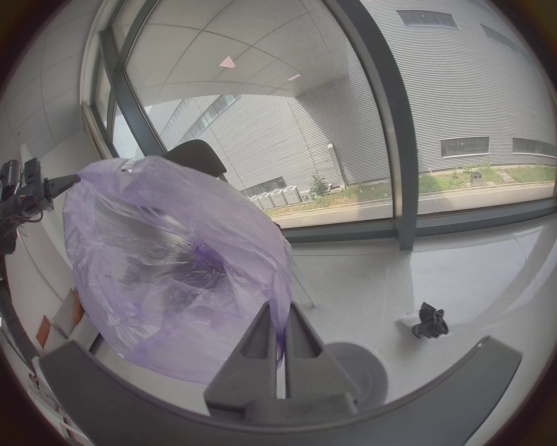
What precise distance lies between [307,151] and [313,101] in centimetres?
22.0

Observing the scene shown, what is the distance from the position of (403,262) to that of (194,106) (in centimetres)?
135.2

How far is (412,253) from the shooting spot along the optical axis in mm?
516

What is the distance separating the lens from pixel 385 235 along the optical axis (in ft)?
2.097

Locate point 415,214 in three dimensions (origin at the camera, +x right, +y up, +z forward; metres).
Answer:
(0.509, 0.031, 0.433)

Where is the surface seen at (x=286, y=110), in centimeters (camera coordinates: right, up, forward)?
(3.9, 48.5, 55.9)

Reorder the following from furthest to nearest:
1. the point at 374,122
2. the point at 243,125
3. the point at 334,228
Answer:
the point at 334,228, the point at 243,125, the point at 374,122

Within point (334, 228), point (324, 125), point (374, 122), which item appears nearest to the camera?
point (374, 122)

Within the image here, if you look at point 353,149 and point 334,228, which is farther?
point 334,228

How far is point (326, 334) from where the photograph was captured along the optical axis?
465mm

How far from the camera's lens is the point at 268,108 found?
0.580 metres

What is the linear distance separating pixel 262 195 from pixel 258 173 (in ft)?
0.500

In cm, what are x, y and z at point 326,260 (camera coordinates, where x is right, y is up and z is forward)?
(25.0, -19.5, 74.4)

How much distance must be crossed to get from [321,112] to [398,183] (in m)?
0.409

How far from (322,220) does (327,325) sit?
0.558m

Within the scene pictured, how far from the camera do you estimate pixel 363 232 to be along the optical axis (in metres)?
0.696

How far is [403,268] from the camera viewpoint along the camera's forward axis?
497 mm

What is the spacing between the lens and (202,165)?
550mm

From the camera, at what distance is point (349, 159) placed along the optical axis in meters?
0.590

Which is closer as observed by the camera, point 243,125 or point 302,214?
point 243,125

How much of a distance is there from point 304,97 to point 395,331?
0.923 metres

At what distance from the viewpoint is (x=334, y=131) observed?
0.539m
